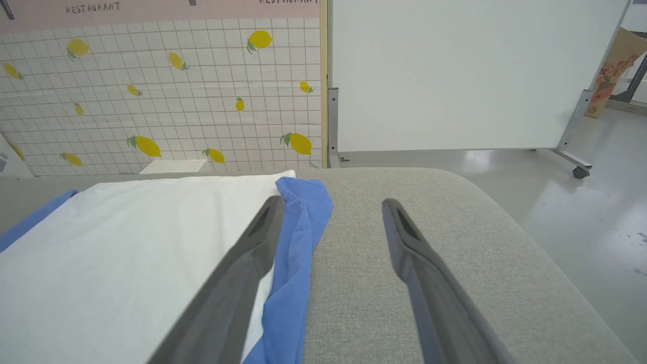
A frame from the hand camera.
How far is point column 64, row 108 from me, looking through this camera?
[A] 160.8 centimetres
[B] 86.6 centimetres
[B] 86.6 centimetres
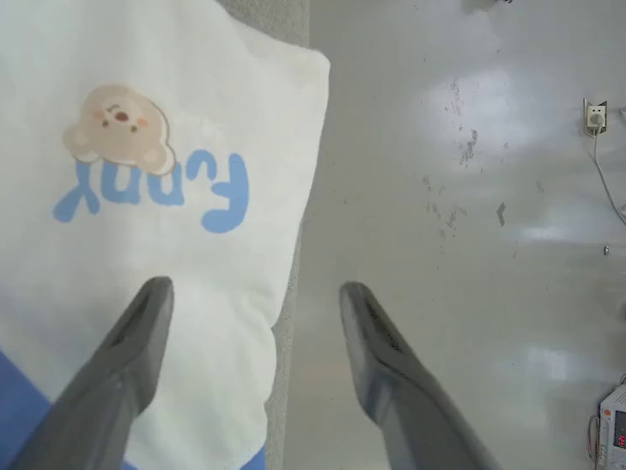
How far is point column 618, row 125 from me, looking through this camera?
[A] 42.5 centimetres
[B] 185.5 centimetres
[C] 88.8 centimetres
[B] 185.5 centimetres
